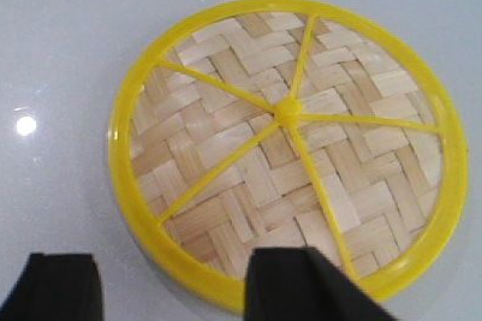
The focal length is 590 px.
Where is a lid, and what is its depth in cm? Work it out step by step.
Location: (287, 149)
Edges: (109, 166), (463, 137)
Span in pixels = √((463 − 109)² + (166 − 137)²) = 355 px
True span ≈ 22.0 cm
Distance = focal length × true span / span in pixels = 590 × 22.0 / 355 = 36.6 cm
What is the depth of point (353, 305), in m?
0.088
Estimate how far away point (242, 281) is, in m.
0.329
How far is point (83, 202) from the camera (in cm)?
37.8
